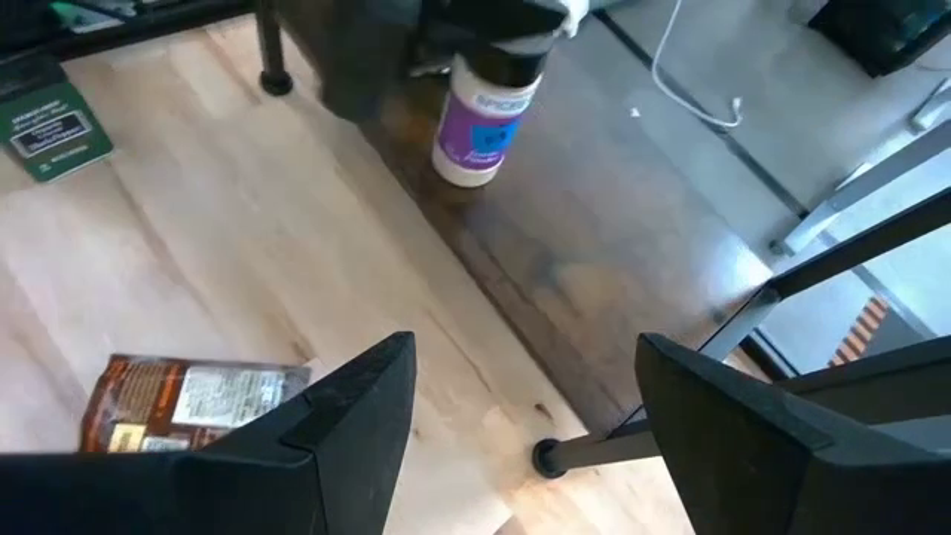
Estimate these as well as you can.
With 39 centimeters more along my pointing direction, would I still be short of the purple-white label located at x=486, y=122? No
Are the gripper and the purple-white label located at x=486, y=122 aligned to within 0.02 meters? No
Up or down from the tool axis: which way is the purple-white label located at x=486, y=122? Up
